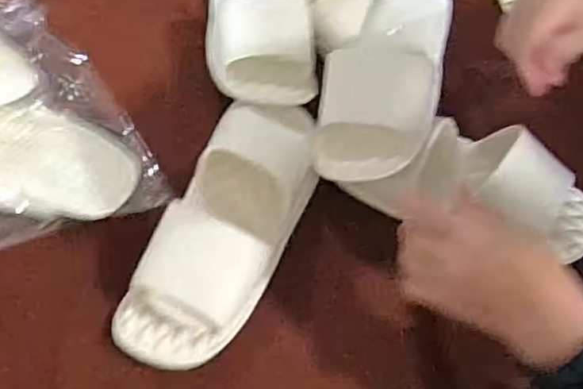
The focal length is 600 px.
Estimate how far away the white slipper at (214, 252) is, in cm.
51.3
